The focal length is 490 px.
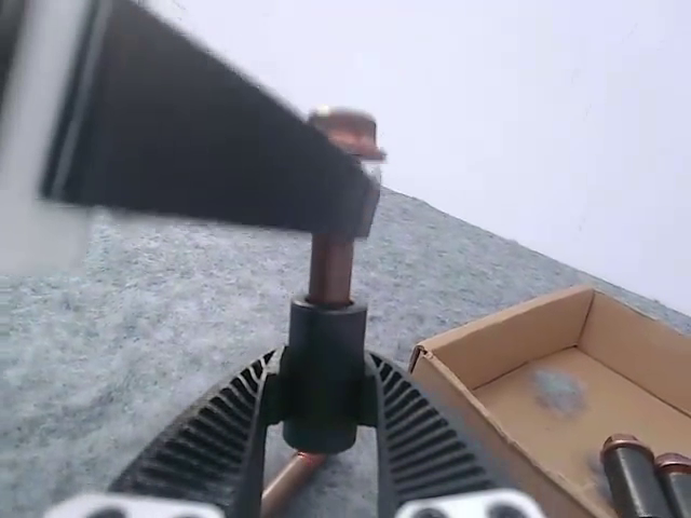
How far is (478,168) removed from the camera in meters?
0.45

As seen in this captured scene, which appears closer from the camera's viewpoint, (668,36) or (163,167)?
(163,167)

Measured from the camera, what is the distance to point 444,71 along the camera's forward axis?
456 millimetres

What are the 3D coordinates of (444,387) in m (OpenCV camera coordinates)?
(0.032, 0.047, 0.179)

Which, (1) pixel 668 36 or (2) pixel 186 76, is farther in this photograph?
(1) pixel 668 36

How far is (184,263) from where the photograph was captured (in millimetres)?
302

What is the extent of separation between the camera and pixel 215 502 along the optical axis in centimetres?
7.6

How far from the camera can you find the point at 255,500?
90mm

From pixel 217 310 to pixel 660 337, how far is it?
236 millimetres

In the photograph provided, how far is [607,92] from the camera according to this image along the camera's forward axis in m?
0.38

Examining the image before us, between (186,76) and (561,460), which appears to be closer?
(186,76)

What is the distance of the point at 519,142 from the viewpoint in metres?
0.43

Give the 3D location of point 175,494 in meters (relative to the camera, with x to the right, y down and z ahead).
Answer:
(-0.028, 0.037, 0.076)

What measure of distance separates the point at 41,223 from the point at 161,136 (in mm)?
17

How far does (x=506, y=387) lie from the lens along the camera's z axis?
0.25 m

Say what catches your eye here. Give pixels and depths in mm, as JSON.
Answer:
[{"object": "black sleeve", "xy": [322, 362], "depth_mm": 113}]

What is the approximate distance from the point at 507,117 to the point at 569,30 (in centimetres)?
7.8

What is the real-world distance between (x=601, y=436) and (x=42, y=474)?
23.0 cm
